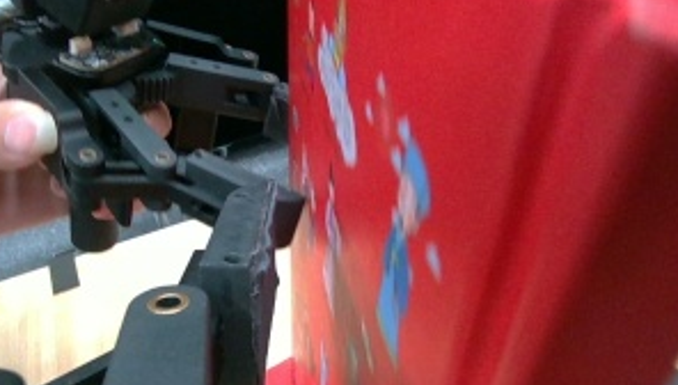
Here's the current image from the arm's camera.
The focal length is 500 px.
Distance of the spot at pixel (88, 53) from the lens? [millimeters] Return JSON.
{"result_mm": 182}
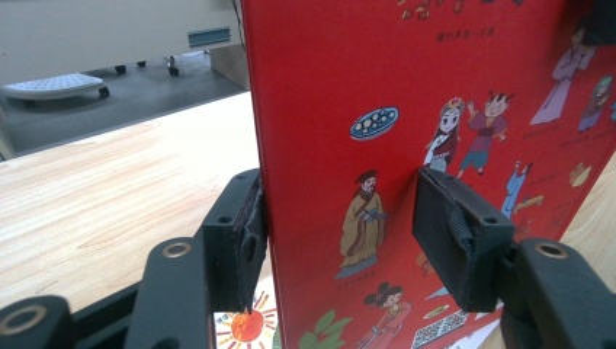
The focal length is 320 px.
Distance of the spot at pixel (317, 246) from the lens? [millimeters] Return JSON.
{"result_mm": 99}
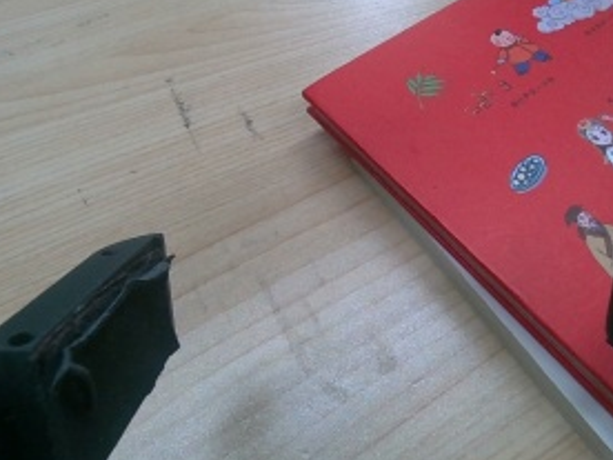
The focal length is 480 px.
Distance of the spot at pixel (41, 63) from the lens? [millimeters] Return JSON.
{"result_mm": 210}
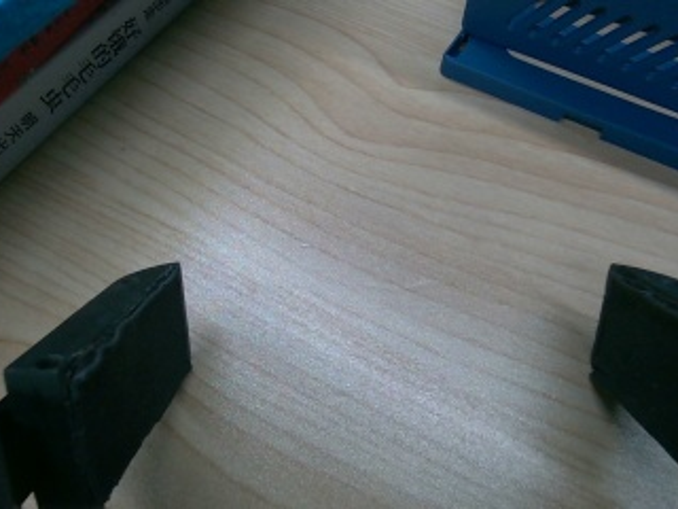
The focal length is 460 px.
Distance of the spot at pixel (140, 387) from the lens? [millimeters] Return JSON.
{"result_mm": 70}
